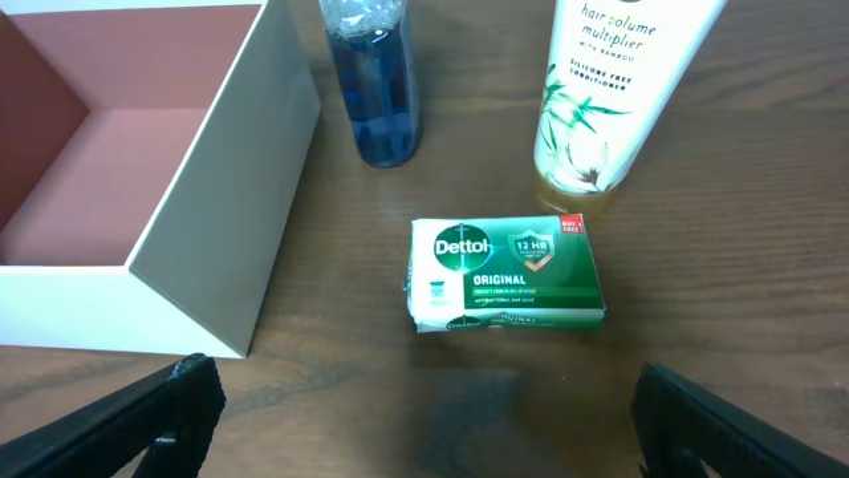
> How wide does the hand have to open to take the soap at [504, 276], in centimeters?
5.2 centimeters.
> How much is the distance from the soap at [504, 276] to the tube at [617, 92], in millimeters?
88 millimeters.
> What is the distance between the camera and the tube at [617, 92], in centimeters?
16.8 centimeters.
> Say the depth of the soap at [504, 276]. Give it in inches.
7.6 inches.
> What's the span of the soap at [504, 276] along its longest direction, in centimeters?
8.5 centimeters.
